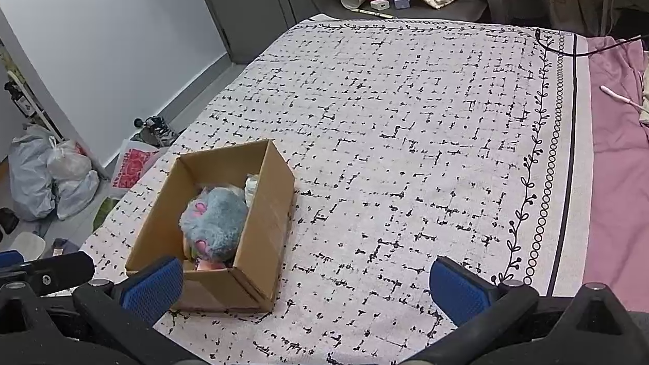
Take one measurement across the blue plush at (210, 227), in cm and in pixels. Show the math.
Physical span ≈ 9.1 cm
Edges: (200, 260), (223, 187)
Span in pixels = √((223 - 200)² + (260 - 187)²) = 77 px
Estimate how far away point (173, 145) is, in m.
0.715
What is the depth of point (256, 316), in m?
0.411
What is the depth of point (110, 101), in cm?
148.6
